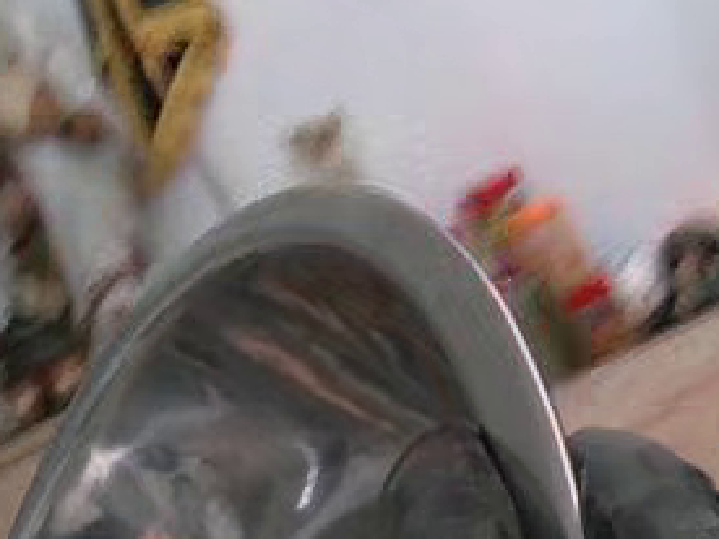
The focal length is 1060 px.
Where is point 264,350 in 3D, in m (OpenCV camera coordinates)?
(-0.015, 0.013, 0.171)

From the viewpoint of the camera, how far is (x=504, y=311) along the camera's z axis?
0.328 feet

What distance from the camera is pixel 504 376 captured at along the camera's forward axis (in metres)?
0.093

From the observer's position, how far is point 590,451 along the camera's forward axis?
85 millimetres

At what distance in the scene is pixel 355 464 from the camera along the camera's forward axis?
0.168 meters

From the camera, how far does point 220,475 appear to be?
18.5 centimetres

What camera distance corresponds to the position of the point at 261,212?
0.523 ft

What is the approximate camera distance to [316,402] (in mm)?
169

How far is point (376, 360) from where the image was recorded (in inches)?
5.91

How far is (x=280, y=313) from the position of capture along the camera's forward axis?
16.3 cm
